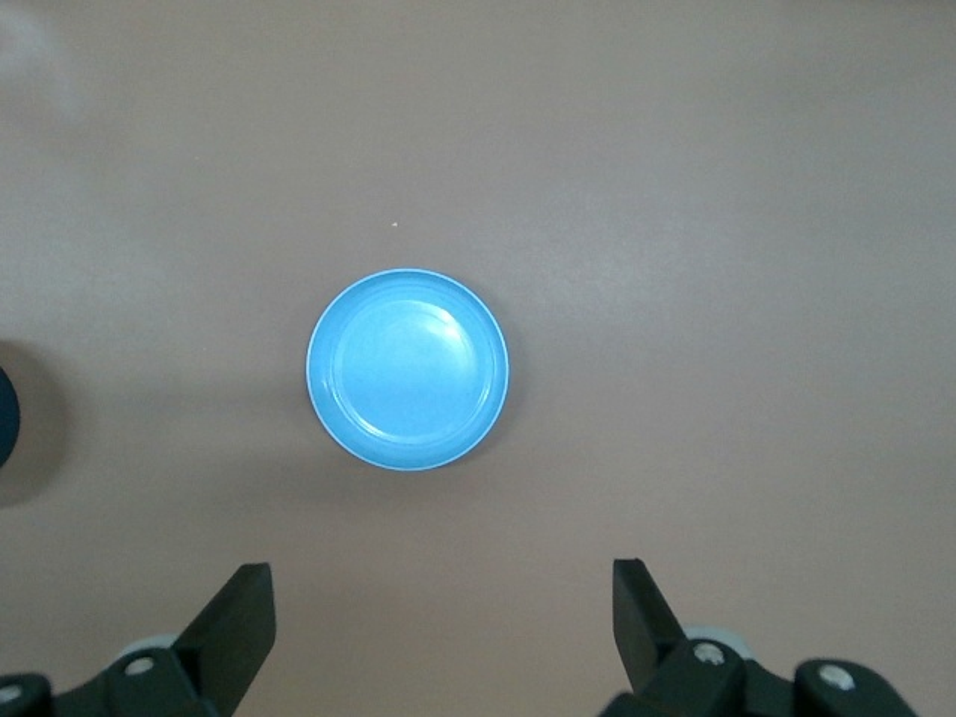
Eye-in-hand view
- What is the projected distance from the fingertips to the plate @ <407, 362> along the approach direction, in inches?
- 16 in.
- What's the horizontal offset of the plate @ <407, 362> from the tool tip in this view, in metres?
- Left 0.06 m.
